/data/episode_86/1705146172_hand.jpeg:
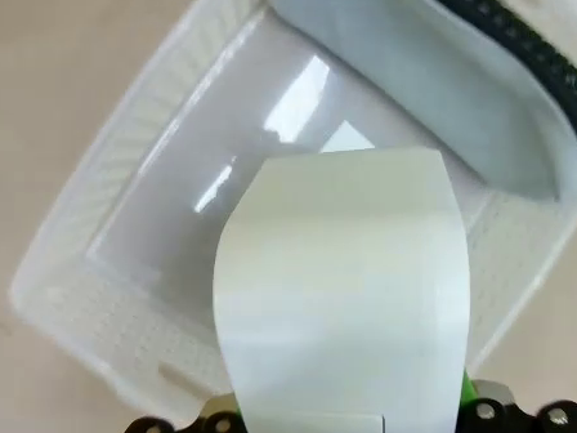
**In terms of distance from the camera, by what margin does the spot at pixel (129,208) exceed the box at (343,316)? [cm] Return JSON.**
{"value_cm": 18.9}

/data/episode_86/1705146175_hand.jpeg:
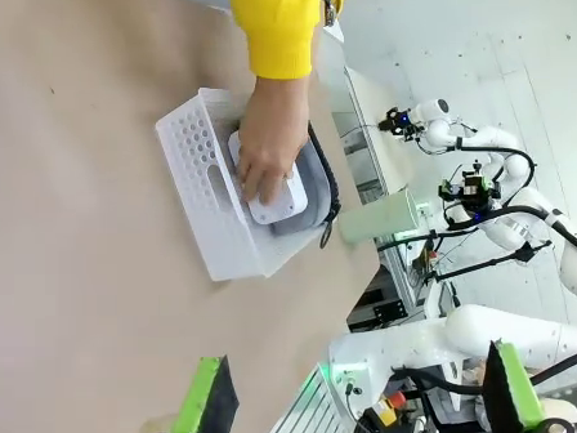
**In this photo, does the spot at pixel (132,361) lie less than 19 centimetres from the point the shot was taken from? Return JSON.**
{"value": false}

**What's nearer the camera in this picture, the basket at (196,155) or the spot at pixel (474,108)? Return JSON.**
{"value": "basket at (196,155)"}

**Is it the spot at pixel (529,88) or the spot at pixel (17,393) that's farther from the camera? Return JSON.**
{"value": "spot at pixel (529,88)"}

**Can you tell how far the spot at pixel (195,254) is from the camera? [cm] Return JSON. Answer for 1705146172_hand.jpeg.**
{"value_cm": 27.6}

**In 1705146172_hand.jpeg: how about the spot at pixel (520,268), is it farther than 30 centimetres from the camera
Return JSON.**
{"value": false}

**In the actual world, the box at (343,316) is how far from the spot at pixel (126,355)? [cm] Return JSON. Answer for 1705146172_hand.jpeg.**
{"value_cm": 24.2}

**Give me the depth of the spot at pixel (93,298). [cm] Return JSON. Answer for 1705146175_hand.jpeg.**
{"value_cm": 36.9}

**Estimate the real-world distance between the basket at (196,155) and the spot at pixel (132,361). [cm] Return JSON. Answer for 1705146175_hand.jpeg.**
{"value_cm": 22.2}

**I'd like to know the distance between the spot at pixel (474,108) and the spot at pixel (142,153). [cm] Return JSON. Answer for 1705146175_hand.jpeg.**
{"value_cm": 326.6}

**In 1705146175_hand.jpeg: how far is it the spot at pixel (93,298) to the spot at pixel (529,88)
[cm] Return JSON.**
{"value_cm": 344.6}

